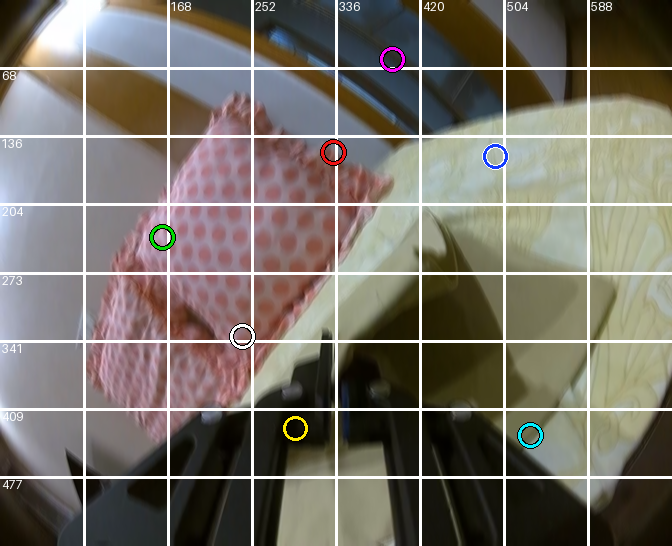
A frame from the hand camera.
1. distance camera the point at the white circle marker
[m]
0.443 m
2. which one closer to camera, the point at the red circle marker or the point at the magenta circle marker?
the point at the red circle marker
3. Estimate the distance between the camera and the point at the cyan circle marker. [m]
0.063 m
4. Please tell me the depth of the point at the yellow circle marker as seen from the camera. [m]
0.069 m
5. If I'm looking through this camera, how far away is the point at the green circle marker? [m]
0.422 m
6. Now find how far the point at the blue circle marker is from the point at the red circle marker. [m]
0.331 m
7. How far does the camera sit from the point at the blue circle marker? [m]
0.182 m
